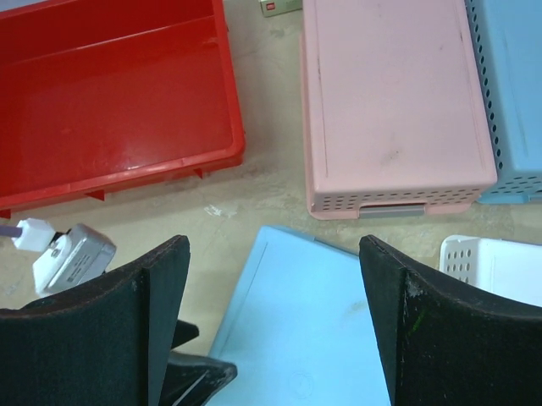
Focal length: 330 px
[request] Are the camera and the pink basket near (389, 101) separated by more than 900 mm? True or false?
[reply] false
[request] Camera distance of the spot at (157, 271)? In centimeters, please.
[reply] around 11.0 cm
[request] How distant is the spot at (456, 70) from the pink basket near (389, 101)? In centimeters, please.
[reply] around 8.3 cm
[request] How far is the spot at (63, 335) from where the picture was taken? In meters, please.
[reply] around 0.062 m
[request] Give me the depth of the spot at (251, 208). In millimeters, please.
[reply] around 447 mm
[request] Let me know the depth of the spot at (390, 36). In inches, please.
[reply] around 15.2 in
